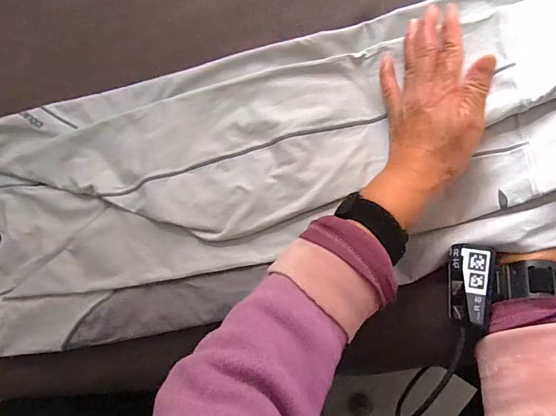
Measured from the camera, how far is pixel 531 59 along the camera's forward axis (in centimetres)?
33.7

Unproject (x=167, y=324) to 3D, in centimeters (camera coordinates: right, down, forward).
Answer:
(-11.6, 12.6, 44.6)

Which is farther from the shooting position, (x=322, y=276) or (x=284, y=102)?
(x=284, y=102)

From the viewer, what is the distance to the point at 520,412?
27.6 centimetres

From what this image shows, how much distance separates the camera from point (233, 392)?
23.7 centimetres

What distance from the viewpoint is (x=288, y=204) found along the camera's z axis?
415 mm

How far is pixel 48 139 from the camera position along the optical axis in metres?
0.495

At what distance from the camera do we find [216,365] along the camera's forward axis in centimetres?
24.8

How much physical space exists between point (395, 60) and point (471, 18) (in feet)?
0.251

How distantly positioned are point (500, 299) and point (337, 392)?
69.3cm

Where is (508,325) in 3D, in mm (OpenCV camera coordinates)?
(189, 96, 308)

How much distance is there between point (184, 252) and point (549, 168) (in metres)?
0.352

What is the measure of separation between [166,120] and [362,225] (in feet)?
0.838

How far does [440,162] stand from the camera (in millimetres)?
317

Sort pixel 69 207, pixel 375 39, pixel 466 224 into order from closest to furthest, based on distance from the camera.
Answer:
pixel 466 224, pixel 375 39, pixel 69 207

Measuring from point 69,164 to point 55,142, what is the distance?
0.030 metres

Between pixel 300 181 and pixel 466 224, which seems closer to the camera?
pixel 466 224

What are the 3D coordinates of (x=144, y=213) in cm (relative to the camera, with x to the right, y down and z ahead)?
(-13.7, 0.8, 45.0)

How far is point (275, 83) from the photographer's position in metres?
0.434

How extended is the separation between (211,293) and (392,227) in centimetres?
21.3

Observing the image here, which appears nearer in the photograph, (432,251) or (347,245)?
(347,245)

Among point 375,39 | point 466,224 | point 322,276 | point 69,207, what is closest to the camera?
point 322,276

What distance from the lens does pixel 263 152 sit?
42.8cm
